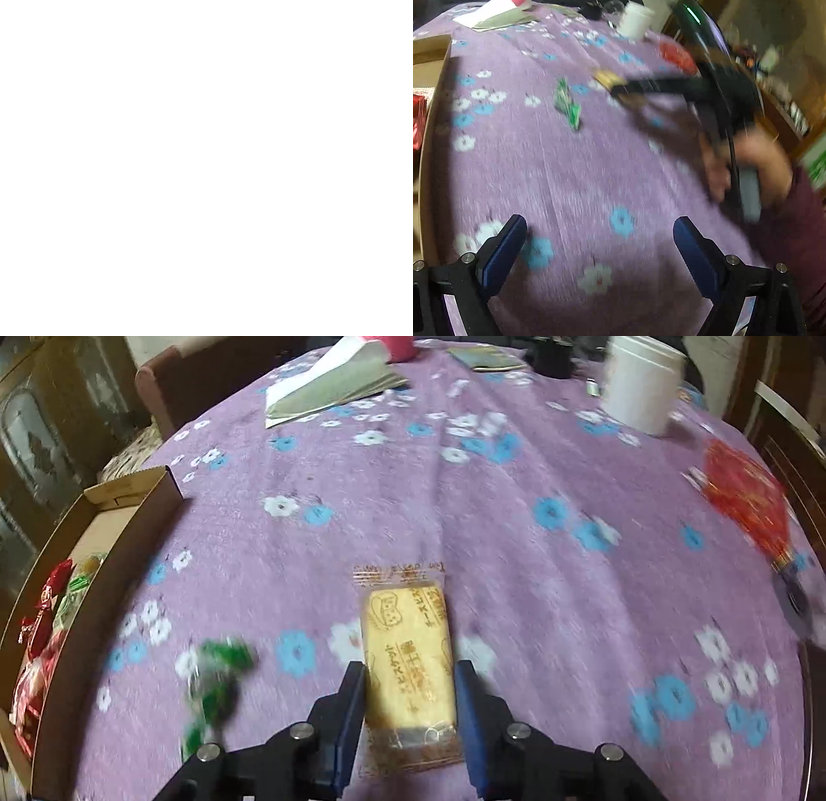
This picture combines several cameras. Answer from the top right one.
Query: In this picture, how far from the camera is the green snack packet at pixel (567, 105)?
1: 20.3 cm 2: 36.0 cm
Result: 1: 20.3 cm
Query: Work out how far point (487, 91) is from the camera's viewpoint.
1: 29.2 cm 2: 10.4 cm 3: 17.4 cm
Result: 3: 17.4 cm
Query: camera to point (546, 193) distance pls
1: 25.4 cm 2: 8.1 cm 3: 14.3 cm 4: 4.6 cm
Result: 3: 14.3 cm
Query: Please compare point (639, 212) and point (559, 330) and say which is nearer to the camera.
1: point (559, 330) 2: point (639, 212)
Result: 1: point (559, 330)
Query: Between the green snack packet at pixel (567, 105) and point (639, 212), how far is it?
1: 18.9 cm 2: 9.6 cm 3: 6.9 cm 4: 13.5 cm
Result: 4: 13.5 cm
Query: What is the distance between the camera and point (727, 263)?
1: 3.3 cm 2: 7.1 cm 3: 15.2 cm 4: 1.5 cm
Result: 2: 7.1 cm
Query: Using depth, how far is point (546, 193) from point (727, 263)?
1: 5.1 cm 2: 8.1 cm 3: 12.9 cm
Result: 3: 12.9 cm
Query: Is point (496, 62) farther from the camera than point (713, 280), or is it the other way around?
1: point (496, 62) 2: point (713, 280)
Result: 1: point (496, 62)
